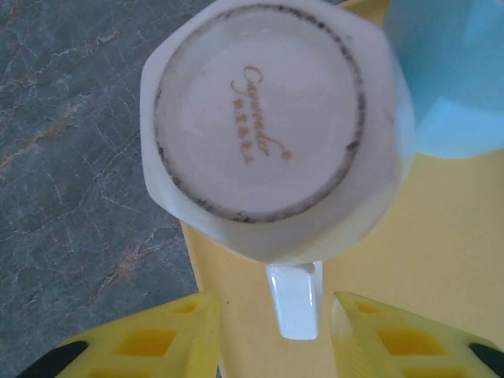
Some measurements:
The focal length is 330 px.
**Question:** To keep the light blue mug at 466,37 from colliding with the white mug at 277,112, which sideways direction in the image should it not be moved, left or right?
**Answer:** left

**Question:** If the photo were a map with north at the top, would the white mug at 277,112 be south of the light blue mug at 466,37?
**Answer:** yes

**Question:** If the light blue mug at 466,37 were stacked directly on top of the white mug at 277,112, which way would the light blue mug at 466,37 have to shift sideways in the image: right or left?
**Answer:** left

